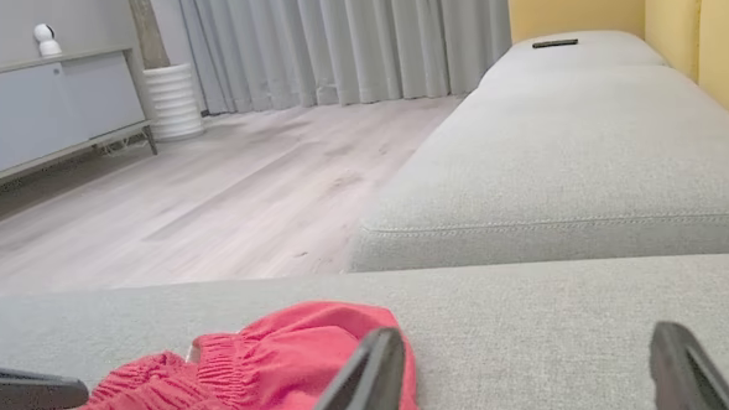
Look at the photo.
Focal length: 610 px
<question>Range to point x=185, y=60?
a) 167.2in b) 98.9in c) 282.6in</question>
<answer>a)</answer>
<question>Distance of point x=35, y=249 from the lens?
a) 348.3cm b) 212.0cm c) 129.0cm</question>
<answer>b)</answer>
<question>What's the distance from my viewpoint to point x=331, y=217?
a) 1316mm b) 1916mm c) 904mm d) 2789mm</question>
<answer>b)</answer>
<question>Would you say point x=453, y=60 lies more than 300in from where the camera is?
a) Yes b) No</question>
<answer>b)</answer>
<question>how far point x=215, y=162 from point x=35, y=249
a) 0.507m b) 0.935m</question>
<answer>b)</answer>
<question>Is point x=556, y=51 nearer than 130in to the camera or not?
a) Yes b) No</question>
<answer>a)</answer>
